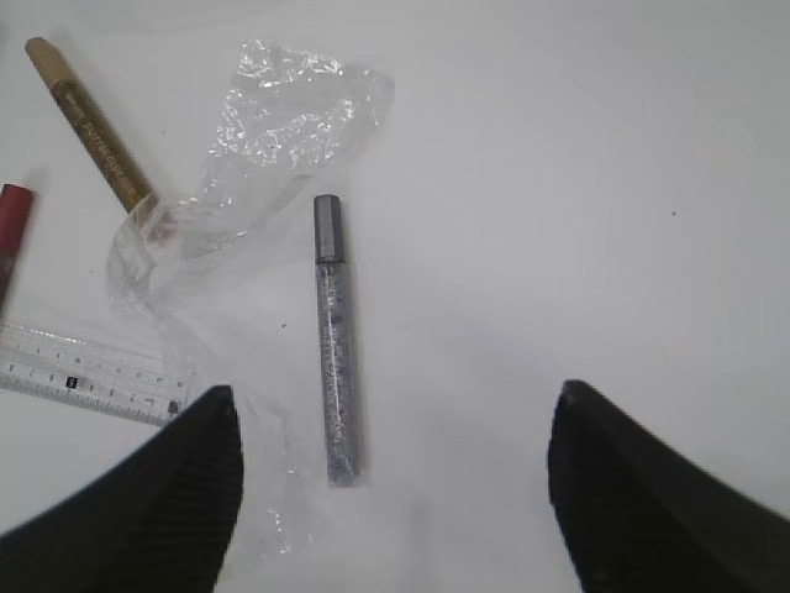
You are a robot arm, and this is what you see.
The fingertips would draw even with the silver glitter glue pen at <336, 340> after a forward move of 132 millimeters.
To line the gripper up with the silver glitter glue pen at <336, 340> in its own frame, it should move 22 millimeters left and 64 millimeters down.
